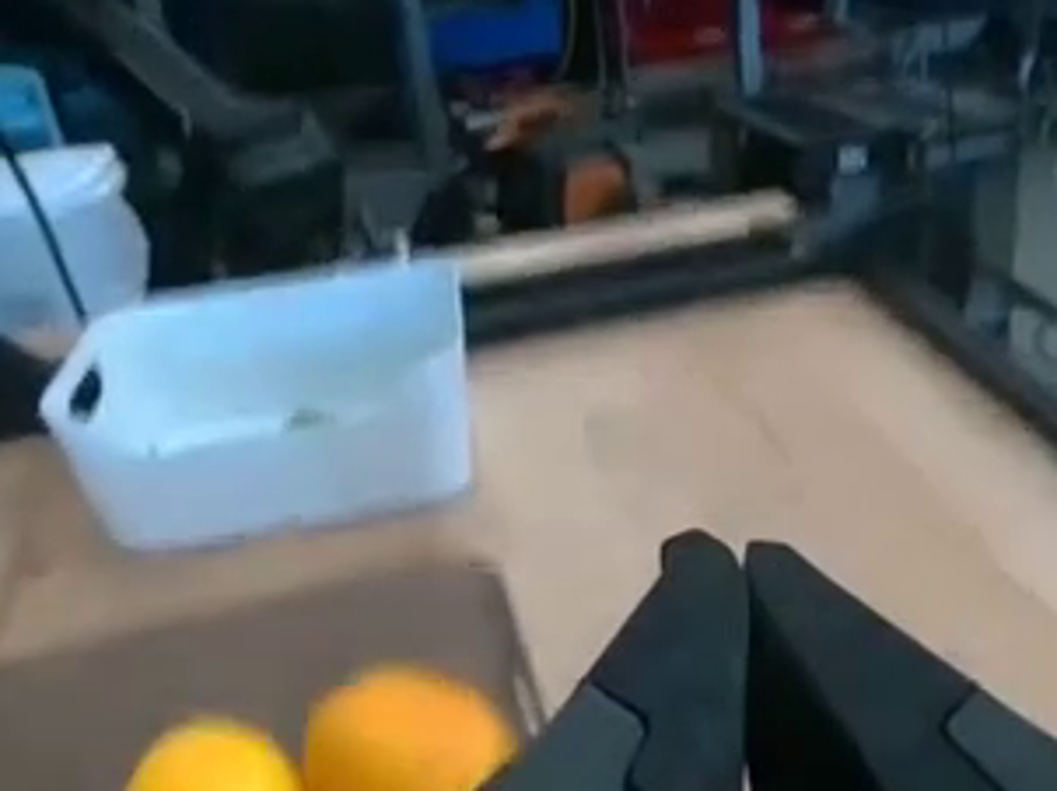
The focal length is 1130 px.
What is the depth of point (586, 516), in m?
0.539
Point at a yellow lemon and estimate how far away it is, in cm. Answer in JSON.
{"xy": [211, 782], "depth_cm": 33.4}
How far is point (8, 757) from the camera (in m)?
0.357
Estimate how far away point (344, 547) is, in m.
0.534
